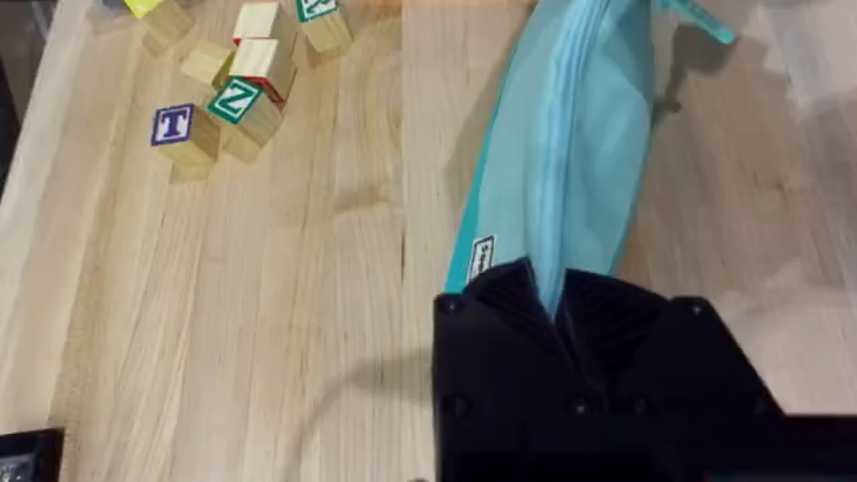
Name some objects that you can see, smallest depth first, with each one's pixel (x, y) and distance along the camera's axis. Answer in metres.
wooden letter block: [241, 103]; 0.316 m
wooden letter block: [184, 133]; 0.318 m
wooden letter block: [263, 62]; 0.324 m
wooden letter block: [208, 63]; 0.333 m
wooden letter block: [265, 19]; 0.336 m

